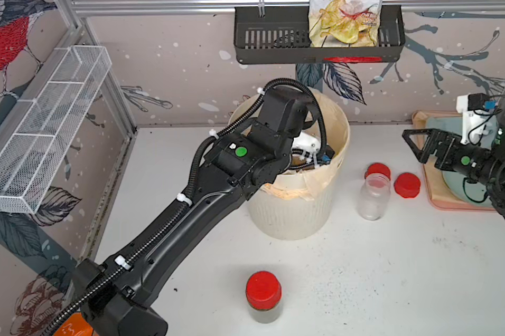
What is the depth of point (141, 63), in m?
1.128
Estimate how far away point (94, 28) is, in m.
1.022
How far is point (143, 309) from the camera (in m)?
0.439
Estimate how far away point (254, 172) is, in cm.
50.2
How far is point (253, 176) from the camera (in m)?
0.505
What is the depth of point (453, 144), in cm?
67.1
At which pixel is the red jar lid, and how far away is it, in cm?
(379, 167), 113.2 cm
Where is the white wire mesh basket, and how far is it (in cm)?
(43, 124), 81.1 cm
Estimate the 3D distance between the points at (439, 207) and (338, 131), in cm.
38.3
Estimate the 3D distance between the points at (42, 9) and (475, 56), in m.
1.129
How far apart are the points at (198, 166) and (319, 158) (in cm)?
23.7
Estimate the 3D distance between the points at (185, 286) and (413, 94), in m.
0.875
